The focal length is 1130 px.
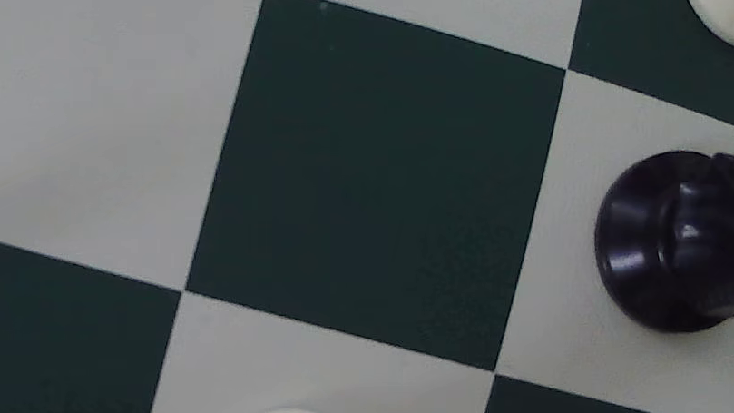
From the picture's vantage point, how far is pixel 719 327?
0.13 m

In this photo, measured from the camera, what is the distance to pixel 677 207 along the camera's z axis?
0.376ft

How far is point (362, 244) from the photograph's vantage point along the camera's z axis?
128 millimetres

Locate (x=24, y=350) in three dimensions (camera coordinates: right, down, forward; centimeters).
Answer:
(-3.9, 1.6, 12.3)

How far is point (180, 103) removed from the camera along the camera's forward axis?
0.13m

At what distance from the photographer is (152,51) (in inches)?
4.98

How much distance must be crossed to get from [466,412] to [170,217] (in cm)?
4.1

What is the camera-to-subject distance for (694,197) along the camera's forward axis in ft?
0.37

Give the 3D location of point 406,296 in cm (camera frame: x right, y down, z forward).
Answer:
(0.5, 1.0, 12.8)

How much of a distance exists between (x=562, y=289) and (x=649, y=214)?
0.045 ft

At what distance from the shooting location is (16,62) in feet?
0.41

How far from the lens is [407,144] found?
129 mm

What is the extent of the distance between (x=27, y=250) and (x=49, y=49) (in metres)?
0.02

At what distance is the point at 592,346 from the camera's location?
0.425ft

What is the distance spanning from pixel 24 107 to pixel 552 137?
2.42 inches

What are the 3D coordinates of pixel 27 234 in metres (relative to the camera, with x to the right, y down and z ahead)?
(-0.039, 0.003, 0.124)

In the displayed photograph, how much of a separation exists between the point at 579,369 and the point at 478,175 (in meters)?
0.03
